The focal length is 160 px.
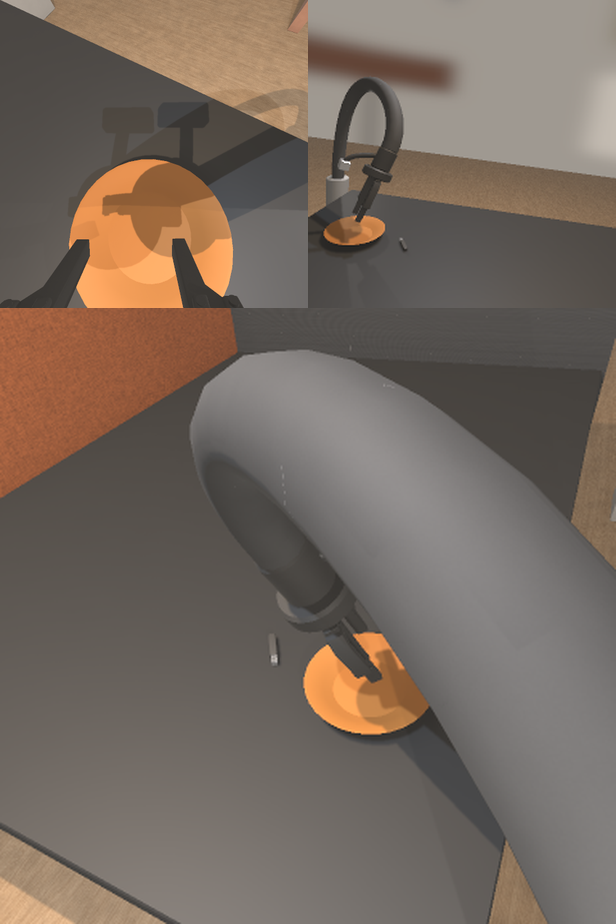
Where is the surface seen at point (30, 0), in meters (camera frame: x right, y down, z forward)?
(-0.944, -1.172, 1.185)

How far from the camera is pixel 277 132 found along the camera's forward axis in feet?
0.630

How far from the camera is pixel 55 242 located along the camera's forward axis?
178 mm

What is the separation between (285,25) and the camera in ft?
3.573

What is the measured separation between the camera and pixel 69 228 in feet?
0.595

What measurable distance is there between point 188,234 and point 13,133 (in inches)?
10.59

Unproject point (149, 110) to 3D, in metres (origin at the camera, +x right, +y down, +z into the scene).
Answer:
(-0.007, -0.058, 0.214)

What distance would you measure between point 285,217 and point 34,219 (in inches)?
11.00

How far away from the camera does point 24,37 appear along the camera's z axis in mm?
275

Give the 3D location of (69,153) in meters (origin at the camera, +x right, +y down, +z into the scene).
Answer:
(-0.113, -0.001, 0.207)

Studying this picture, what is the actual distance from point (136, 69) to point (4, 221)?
26.3 centimetres

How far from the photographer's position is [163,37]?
3.787ft

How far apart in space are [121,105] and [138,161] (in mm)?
92

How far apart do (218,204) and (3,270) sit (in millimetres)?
247

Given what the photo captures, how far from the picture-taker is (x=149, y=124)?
0.684 feet

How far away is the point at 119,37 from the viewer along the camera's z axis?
46.97 inches

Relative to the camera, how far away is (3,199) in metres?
0.197

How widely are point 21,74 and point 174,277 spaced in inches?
14.08
